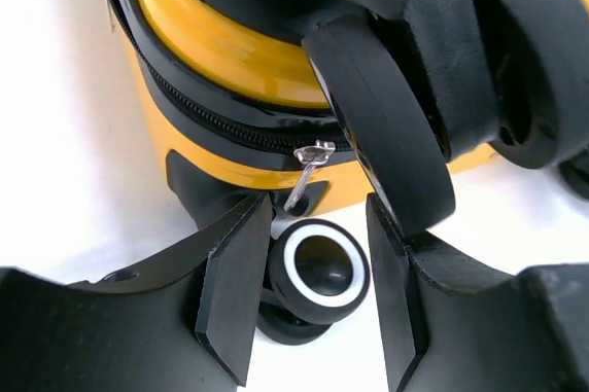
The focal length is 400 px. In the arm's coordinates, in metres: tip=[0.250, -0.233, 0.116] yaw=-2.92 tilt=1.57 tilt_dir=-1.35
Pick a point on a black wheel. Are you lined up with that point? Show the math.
Black wheel: at (541, 36)
Going straight down, the gripper lands at: (316, 198)
Gap right in the picture ≈ 0.023 m
Gap up in the picture ≈ -0.009 m (as if seen from straight overhead; perspective puts the point's pixel above the landing spot)
Picture right, in the arm's axes = (cos(yaw), sin(yaw)) = (cos(-2.92), sin(-2.92)) = (-0.976, -0.220)
Picture up, in the arm's axes = (-sin(yaw), cos(yaw)) = (0.220, -0.976)
Move = gap right × picture right + gap up × picture up = 0.023 × (-0.976, -0.220) + (-0.009) × (0.220, -0.976) = (-0.024, 0.004) m
Target = tip + move = (0.250, -0.233) + (-0.024, 0.004) = (0.226, -0.229) m
Distance to move = √((-0.024)² + 0.004²) = 0.024 m
Lined up (within 0.02 m)? 0.024 ≥ 0.02, so no
